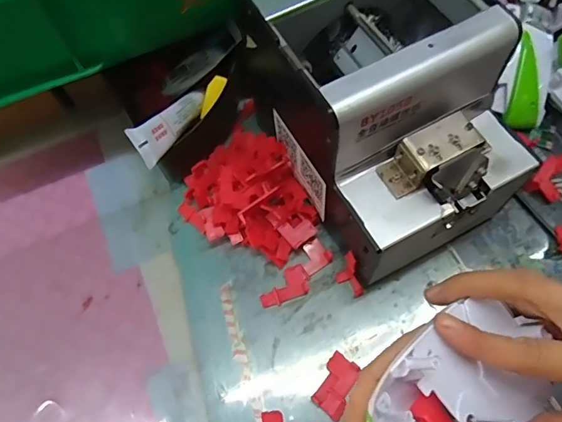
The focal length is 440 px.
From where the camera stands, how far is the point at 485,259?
342 mm

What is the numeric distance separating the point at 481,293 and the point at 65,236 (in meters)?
0.32

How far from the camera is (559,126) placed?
1.265ft

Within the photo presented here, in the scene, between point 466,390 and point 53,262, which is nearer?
point 466,390

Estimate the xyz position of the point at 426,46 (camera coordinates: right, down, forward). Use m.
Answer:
(0.081, -0.091, 0.245)

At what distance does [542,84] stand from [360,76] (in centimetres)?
23.0

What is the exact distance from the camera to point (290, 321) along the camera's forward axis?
0.33 metres

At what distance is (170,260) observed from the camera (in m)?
0.35

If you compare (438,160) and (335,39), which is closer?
(438,160)

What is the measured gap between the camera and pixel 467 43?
246 mm

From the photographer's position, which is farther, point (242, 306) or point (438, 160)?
point (242, 306)

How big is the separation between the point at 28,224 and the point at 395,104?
31.4cm

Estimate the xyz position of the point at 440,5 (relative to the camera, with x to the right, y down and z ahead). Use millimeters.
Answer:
(104, -134, 289)

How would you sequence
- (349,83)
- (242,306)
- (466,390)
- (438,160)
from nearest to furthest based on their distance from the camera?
1. (466,390)
2. (349,83)
3. (438,160)
4. (242,306)

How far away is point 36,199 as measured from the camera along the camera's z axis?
0.39 m

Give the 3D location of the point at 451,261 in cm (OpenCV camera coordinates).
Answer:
(13.2, 3.9, 34.2)

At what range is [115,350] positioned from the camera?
0.33m

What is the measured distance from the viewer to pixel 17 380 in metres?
0.32

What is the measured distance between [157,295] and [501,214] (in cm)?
28.1

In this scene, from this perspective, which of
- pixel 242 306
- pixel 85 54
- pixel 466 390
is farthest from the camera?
pixel 242 306

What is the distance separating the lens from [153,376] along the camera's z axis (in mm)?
315

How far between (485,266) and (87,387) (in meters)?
0.31

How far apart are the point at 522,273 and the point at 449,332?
46 millimetres
